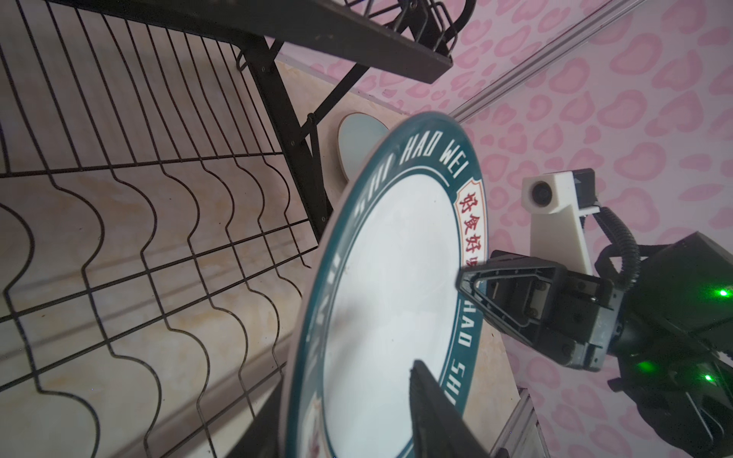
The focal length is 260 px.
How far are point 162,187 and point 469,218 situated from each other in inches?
11.12

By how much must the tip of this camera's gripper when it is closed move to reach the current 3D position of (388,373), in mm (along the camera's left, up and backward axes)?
(-17, -26, -48)

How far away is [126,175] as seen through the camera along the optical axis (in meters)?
0.234

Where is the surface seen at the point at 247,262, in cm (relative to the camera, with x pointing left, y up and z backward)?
(12.3, -3.6, -28.6)

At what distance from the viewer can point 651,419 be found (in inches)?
8.53

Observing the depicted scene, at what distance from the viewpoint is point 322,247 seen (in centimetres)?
7.0

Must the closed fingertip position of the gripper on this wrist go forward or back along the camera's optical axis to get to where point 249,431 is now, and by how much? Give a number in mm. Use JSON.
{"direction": "back", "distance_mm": 30}

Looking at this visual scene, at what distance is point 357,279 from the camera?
0.113 metres

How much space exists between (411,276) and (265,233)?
0.212 metres

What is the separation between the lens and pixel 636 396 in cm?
22.3

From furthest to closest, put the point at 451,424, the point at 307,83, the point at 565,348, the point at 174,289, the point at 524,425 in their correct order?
1. the point at 524,425
2. the point at 307,83
3. the point at 174,289
4. the point at 565,348
5. the point at 451,424

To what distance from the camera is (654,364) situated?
0.222 m

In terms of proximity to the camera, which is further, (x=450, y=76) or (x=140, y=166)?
(x=450, y=76)

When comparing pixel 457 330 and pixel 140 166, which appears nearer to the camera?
pixel 457 330

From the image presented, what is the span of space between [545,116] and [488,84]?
6.35 inches

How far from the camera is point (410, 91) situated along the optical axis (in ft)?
2.078

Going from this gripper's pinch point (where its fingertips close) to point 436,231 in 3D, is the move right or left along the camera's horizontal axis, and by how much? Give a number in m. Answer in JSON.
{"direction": "right", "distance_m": 0.052}

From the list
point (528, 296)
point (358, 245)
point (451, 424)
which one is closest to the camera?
point (451, 424)

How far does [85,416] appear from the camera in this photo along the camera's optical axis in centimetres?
18.3

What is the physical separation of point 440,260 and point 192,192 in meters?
0.253

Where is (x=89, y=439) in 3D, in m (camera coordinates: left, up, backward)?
(0.192, -0.142, -0.182)

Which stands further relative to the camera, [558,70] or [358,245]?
[558,70]

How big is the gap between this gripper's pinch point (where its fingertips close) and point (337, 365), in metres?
0.017

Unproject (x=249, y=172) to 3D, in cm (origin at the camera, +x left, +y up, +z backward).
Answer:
(13.4, 6.4, -31.6)

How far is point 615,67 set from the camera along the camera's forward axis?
540 mm

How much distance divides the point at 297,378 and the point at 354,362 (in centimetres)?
6.4

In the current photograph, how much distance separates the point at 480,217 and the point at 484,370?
0.507 metres
